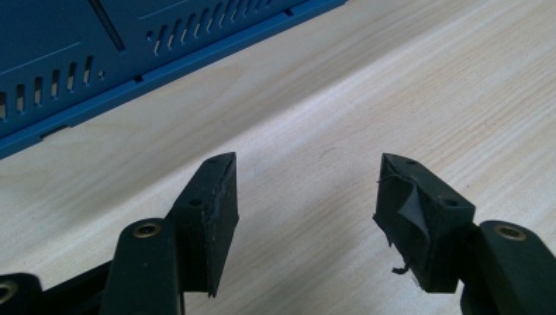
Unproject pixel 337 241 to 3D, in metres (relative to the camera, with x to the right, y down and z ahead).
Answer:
(0.023, 0.032, 0.117)

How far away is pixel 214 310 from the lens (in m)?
0.105

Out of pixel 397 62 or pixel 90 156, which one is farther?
pixel 397 62

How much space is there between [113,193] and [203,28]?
81 millimetres

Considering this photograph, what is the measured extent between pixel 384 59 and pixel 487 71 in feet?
0.177

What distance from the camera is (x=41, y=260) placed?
0.110m

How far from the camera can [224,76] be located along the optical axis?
14.7 centimetres

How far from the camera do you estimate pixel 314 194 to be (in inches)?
4.88

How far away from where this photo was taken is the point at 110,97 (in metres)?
0.133

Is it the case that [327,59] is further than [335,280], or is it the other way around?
[327,59]

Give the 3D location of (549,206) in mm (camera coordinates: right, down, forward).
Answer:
(115, 21, 126)

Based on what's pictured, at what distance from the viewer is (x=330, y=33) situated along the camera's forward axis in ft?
0.530

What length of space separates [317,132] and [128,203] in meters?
0.083

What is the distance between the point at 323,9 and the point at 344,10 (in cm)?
1.3

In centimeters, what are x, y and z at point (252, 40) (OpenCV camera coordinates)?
(-1.3, -5.9, 15.4)

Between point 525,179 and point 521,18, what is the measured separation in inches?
4.07

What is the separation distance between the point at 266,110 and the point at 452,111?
0.088 metres

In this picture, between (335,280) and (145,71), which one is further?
(145,71)

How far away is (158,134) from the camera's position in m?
0.133

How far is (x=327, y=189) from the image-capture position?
4.93 inches

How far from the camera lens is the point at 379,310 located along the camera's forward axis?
4.22 inches
